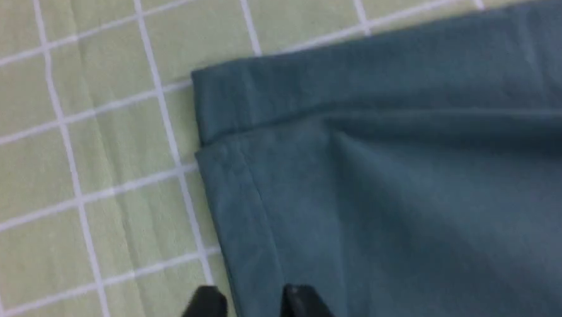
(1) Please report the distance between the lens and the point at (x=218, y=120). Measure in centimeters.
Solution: Somewhere near 25.2 centimeters.
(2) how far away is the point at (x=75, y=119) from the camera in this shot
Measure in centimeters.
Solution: Depth: 26.2 centimeters.
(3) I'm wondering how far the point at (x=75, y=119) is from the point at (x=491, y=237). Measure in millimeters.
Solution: Best guess: 188 millimeters.
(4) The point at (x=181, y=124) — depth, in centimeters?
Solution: Depth: 25.7 centimeters.
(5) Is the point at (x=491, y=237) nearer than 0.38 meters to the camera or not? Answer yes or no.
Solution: Yes.
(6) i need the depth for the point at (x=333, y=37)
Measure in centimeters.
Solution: Roughly 25.9 centimeters.
